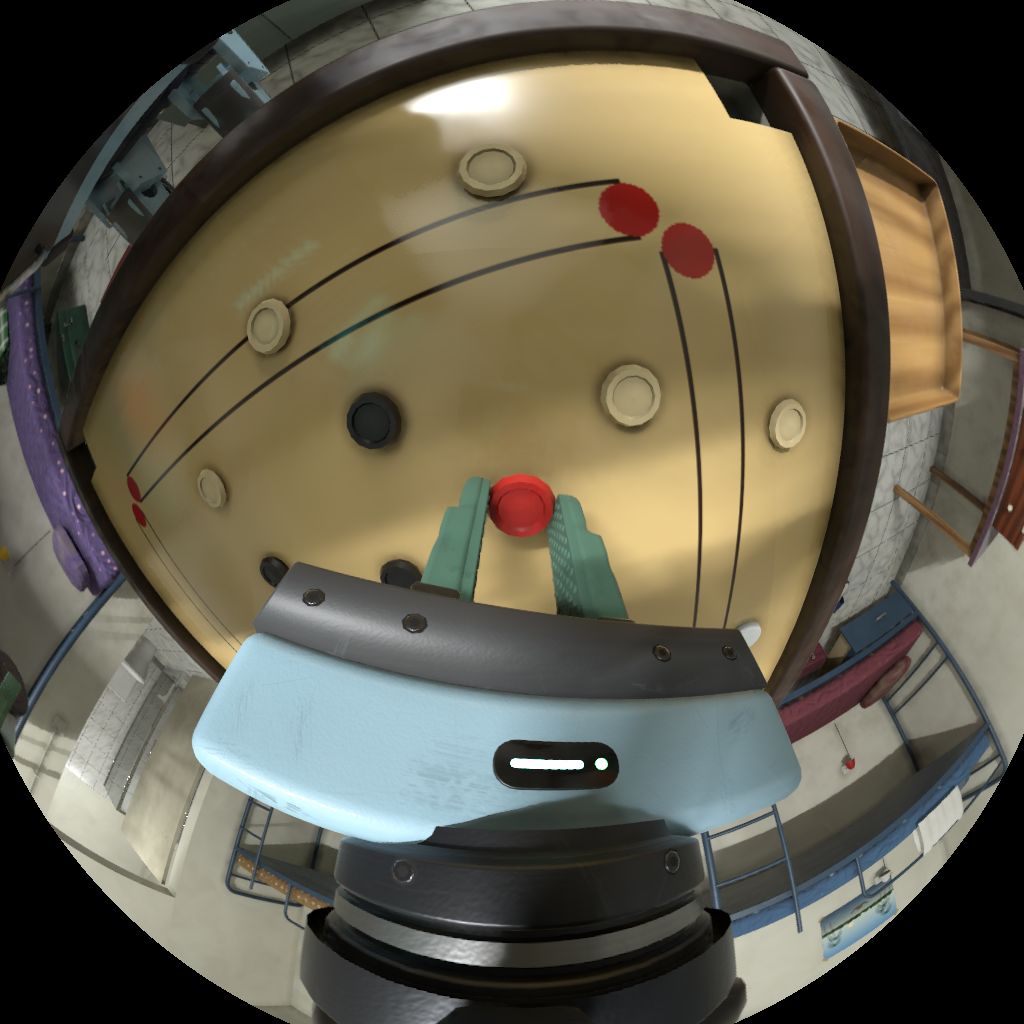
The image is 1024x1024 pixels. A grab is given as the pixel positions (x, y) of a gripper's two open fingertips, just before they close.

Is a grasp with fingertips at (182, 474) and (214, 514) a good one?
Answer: No

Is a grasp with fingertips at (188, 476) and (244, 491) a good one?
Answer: Yes

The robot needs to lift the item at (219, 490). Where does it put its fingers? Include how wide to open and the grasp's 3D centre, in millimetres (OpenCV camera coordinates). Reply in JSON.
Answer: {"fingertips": [[199, 457], [231, 514]], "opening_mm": 51, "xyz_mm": [-218, -19, 179]}

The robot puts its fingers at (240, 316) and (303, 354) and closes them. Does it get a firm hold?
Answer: Yes

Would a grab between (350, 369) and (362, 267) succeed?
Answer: No

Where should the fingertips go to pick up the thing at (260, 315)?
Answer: [[273, 372], [275, 280]]

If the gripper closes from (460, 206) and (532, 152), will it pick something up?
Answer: Yes

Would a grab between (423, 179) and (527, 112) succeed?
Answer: No

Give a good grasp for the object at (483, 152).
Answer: [[438, 213], [545, 142]]

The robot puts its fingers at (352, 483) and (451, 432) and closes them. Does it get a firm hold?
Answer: No

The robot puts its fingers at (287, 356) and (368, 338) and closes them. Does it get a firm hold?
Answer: No

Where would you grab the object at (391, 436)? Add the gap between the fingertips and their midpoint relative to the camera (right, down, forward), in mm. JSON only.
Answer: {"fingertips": [[350, 377], [405, 459]], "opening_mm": 52, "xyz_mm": [-69, -48, 159]}

